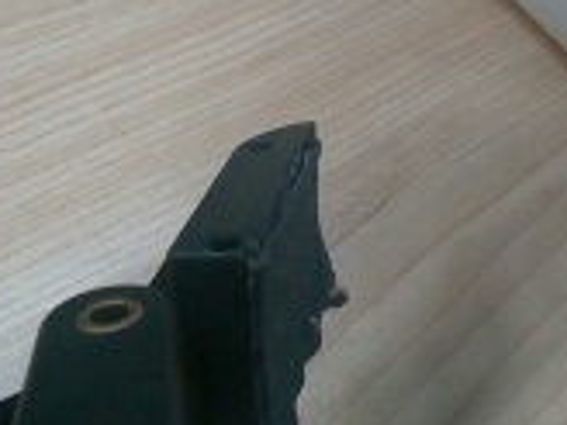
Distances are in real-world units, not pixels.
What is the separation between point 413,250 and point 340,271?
0.01 meters

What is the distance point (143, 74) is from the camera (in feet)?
0.56

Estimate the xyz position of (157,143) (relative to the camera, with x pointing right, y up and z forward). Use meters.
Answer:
(-0.025, 0.015, 0.162)

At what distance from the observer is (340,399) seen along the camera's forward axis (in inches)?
5.23

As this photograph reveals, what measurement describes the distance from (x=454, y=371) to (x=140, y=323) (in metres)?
0.07

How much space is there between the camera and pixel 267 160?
9.6 centimetres

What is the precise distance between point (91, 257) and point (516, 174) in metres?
0.09

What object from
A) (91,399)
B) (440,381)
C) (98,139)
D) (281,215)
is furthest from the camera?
(98,139)

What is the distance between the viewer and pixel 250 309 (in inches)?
3.02

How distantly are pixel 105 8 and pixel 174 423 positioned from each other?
0.14m

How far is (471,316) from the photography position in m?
0.14

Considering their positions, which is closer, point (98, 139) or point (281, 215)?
point (281, 215)

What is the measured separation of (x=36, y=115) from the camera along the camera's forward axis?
16.9 cm

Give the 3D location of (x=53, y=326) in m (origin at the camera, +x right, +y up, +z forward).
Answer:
(-0.021, -0.010, 0.074)

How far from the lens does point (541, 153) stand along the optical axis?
152 millimetres

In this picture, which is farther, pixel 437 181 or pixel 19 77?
pixel 19 77

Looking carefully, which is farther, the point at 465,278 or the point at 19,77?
the point at 19,77

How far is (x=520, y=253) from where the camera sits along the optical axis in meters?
0.14

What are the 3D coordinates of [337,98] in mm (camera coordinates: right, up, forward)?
(12, 25, 164)

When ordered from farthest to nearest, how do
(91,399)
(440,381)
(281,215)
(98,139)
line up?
(98,139)
(440,381)
(281,215)
(91,399)

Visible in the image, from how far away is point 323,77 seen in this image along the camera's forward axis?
0.547 feet
